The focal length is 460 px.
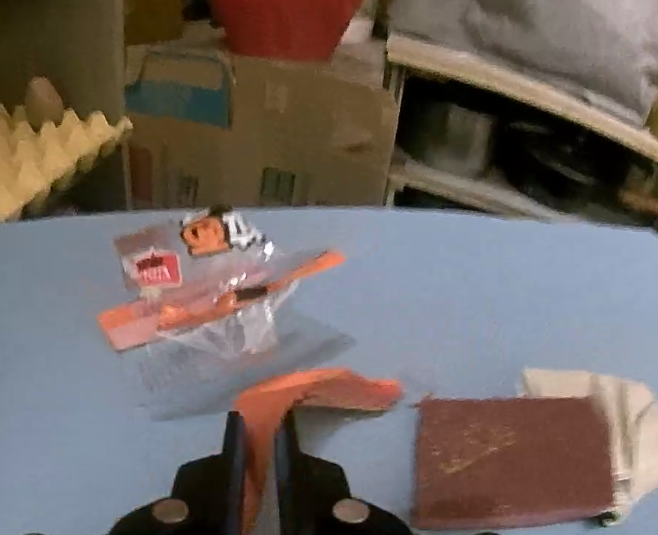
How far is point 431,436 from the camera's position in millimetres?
173

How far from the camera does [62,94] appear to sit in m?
0.522

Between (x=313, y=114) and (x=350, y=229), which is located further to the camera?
(x=313, y=114)

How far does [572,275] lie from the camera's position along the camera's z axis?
30.3 centimetres

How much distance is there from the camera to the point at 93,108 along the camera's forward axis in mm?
532

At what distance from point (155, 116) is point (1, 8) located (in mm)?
305

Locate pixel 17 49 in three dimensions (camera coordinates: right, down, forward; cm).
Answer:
(-42.9, -33.1, 48.6)

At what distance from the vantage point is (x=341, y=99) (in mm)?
509

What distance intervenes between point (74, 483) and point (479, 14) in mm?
830

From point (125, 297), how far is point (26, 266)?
0.072 m

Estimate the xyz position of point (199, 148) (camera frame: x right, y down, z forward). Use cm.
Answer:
(-16.7, -16.0, 57.3)

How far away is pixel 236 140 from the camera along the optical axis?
56.1 cm

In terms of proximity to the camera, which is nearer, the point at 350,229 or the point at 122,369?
the point at 122,369

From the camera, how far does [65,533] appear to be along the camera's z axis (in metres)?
0.120

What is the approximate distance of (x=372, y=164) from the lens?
1.746ft

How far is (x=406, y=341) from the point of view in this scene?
223 mm

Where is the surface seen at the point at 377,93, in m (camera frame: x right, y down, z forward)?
(0.060, -0.200, 0.496)

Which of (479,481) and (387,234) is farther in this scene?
(387,234)

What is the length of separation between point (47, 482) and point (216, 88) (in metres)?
0.501

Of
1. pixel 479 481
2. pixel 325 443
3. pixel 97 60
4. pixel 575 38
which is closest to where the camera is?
pixel 479 481

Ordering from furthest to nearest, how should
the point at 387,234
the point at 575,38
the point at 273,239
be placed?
the point at 575,38 > the point at 387,234 > the point at 273,239

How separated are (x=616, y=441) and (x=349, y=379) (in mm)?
127

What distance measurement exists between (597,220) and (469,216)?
1.849 ft
